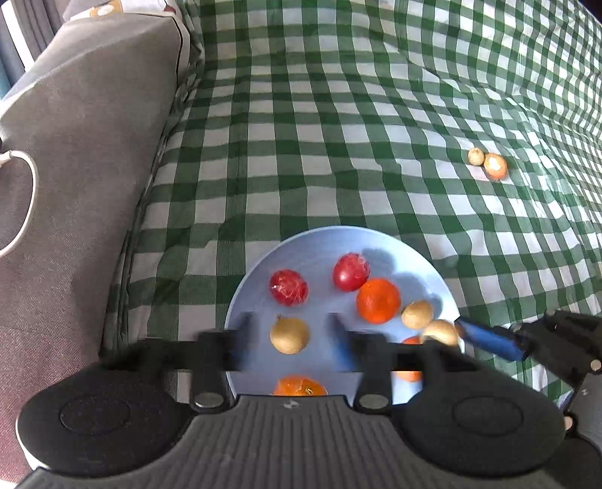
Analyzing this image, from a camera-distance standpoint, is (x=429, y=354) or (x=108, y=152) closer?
(x=429, y=354)

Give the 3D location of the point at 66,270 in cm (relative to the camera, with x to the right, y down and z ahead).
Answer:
(-14.2, 1.2, 13.3)

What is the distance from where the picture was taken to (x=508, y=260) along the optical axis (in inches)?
10.38

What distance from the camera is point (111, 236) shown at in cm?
19.4

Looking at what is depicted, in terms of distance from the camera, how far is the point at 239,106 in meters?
0.35

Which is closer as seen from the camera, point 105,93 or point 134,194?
point 105,93

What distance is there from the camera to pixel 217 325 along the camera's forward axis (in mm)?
217

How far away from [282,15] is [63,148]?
41.6 cm

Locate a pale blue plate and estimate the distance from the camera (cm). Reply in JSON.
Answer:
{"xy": [320, 235], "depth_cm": 23.7}

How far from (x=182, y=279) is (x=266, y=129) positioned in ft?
0.70

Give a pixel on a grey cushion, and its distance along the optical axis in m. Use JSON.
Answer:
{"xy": [87, 132], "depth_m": 0.164}

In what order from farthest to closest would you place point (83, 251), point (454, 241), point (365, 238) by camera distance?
point (454, 241) > point (365, 238) > point (83, 251)

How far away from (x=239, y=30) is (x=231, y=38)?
2.1cm

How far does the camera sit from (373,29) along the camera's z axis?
0.37 m

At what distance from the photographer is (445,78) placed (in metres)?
0.41

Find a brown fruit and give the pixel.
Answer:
[289, 334]

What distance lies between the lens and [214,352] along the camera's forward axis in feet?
0.27

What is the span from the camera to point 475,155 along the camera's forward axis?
1.063 ft

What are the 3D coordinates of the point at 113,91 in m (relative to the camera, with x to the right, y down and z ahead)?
(-0.167, -0.148, 0.189)

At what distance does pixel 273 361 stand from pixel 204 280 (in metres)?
0.09
